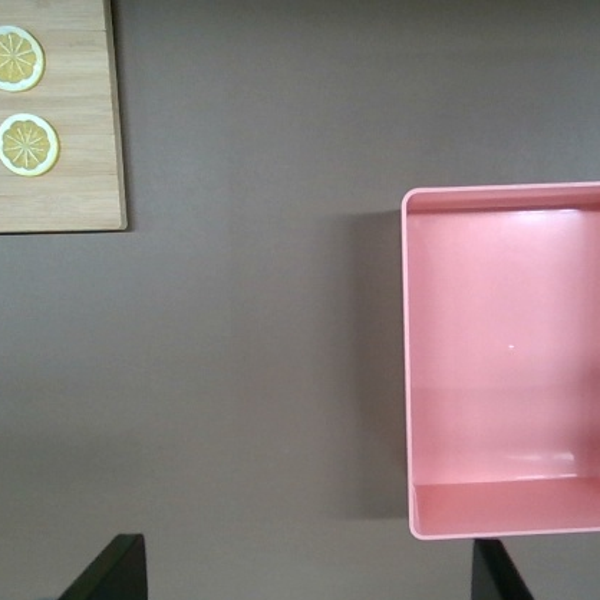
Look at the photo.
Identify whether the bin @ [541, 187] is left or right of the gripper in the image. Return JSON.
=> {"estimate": "right"}
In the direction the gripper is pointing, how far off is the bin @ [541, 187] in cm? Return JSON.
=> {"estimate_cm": 32.5}
